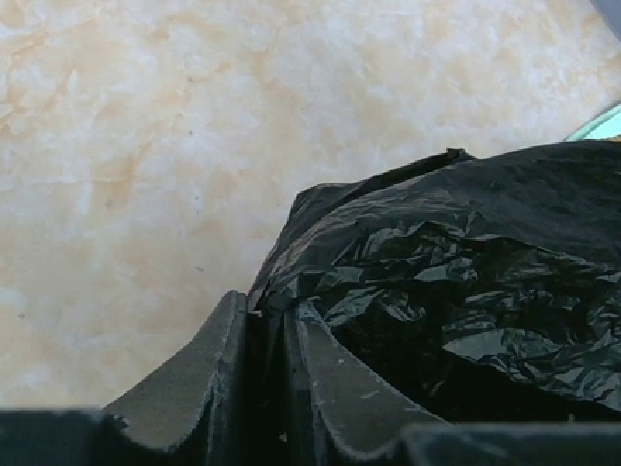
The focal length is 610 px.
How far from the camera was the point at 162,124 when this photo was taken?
476 millimetres

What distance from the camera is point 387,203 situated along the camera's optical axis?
15.8 centimetres

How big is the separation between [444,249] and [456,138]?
1.435 ft

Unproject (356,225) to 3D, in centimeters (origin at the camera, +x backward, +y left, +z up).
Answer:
(-14.8, -1.1, 0.2)

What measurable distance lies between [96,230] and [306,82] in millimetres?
221

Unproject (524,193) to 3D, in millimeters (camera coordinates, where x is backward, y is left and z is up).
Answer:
(-174, -59, 11)

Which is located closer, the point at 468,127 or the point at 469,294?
the point at 469,294

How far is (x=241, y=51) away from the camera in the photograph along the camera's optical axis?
51.7cm

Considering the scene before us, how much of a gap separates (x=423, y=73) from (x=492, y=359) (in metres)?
0.454

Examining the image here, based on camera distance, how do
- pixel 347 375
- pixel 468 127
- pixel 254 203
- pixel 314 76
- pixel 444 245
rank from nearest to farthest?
pixel 347 375 < pixel 444 245 < pixel 254 203 < pixel 314 76 < pixel 468 127

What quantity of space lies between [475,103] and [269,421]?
515 millimetres

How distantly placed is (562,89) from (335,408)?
62.4 centimetres

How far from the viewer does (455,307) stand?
0.158 meters

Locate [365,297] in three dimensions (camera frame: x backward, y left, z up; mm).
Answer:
(-147, -13, -15)

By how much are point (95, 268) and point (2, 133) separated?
12.3 cm

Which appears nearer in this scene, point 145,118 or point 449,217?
point 449,217

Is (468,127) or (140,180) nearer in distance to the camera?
(140,180)

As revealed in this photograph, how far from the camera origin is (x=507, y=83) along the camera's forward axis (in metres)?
0.607

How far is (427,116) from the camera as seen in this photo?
0.564 metres

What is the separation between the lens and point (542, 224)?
0.167m

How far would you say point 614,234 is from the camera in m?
0.175

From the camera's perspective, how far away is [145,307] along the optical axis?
43.6 centimetres

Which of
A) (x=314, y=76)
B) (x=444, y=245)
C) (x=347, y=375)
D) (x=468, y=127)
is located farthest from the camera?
(x=468, y=127)
